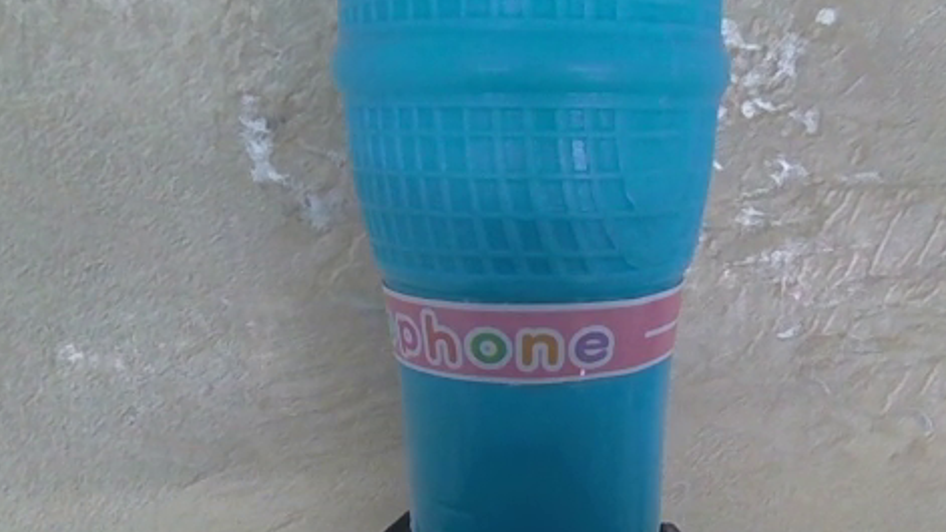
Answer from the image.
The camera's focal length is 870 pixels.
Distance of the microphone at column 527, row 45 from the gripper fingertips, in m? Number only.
0.086
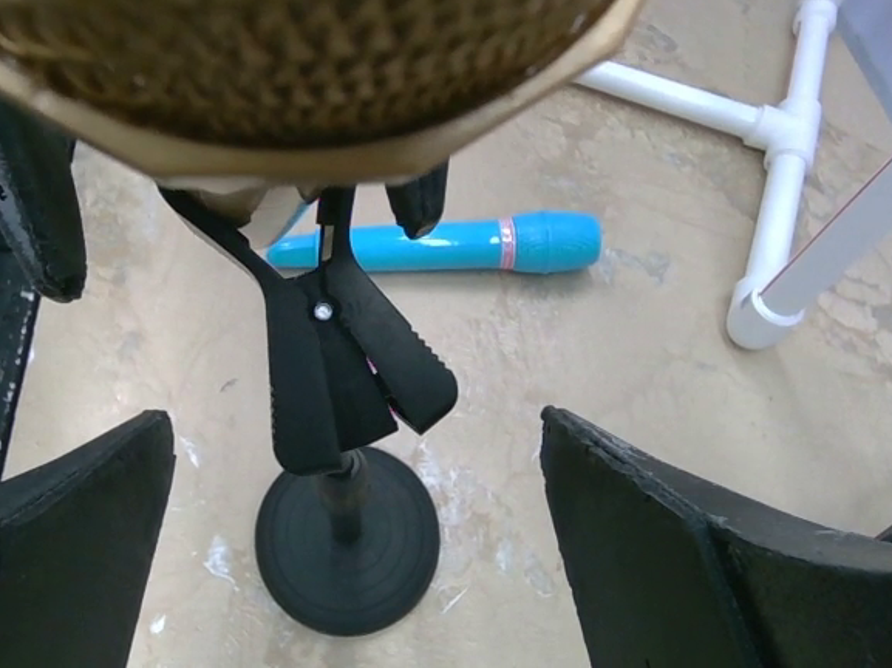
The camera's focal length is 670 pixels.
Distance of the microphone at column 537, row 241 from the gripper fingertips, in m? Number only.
0.346
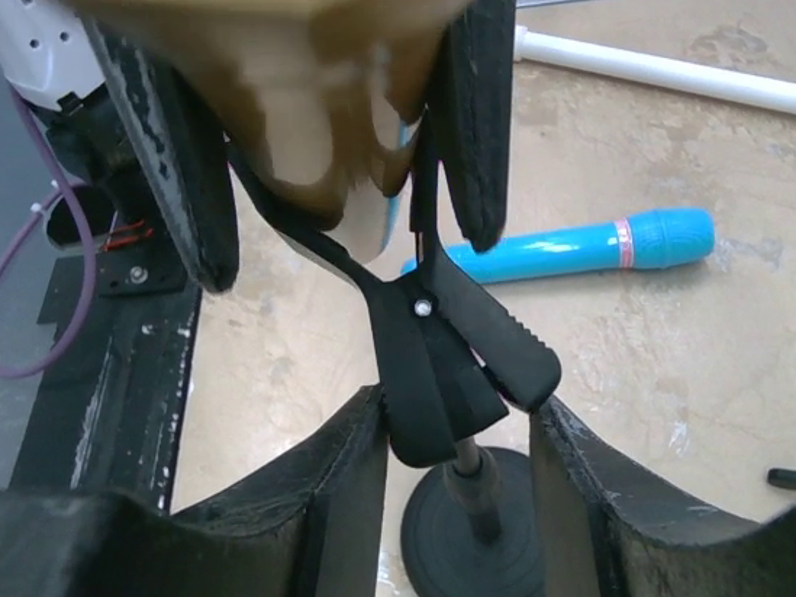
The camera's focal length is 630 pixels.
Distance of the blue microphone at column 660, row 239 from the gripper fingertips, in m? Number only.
0.347
